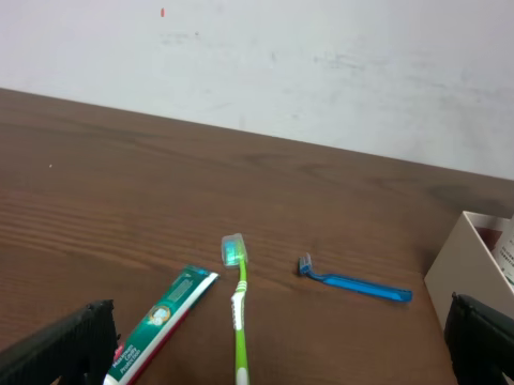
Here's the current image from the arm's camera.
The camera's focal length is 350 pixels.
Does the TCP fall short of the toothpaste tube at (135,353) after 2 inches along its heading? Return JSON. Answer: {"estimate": true}
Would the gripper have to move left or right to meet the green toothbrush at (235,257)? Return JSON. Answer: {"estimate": "left"}
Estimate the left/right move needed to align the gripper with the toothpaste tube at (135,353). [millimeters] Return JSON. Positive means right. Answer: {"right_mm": -90}
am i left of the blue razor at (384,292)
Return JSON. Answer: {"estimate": true}
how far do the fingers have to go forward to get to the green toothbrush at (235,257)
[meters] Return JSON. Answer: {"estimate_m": 0.200}
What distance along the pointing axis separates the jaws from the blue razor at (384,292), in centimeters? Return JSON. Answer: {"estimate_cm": 18.4}
